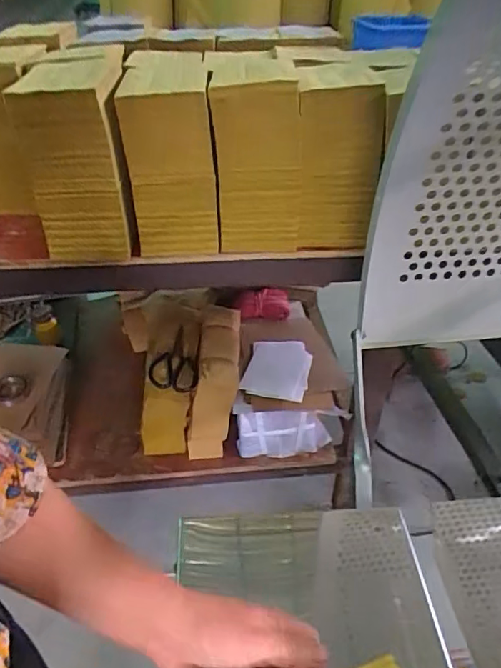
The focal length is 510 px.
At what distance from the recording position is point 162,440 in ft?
3.47

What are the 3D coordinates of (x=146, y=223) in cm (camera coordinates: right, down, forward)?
(-14.5, -15.3, 71.2)

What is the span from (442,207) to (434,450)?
3.484ft

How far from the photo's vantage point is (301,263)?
783mm

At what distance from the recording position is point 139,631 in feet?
1.21

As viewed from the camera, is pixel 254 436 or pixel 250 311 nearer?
pixel 254 436

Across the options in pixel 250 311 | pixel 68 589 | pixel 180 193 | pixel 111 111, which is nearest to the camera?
pixel 68 589

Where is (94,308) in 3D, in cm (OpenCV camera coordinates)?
(-43.0, -7.1, 141.5)

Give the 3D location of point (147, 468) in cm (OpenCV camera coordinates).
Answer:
(-21.2, 27.7, 106.1)

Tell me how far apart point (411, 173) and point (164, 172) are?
307 millimetres

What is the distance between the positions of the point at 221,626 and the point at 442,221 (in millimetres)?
492

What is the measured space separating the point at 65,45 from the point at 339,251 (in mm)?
556

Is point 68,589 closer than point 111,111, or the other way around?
point 68,589

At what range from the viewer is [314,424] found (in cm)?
104.3

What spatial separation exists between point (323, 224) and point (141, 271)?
280mm

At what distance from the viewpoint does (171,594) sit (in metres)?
0.38

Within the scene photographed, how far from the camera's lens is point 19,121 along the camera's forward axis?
625 mm

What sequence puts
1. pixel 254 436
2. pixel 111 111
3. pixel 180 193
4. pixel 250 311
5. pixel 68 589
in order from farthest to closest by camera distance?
pixel 250 311
pixel 254 436
pixel 180 193
pixel 111 111
pixel 68 589

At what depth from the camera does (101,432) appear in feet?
3.71

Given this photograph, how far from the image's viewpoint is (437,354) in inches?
63.18

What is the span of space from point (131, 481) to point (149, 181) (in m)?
0.65

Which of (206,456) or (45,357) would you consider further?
(45,357)

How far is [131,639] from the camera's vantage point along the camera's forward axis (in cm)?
37.0
